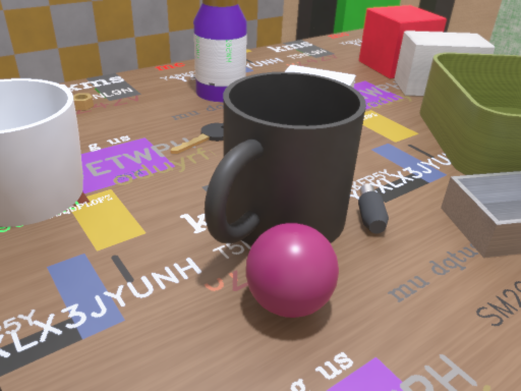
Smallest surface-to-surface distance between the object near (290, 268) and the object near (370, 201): 51 millimeters
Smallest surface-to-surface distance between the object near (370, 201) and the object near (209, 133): 117 millimeters
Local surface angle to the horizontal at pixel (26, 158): 88 degrees
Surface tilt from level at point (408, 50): 90 degrees
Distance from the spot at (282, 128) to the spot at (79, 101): 243 millimeters
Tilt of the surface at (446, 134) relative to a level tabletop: 90 degrees
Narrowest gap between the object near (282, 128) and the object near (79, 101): 174 millimeters
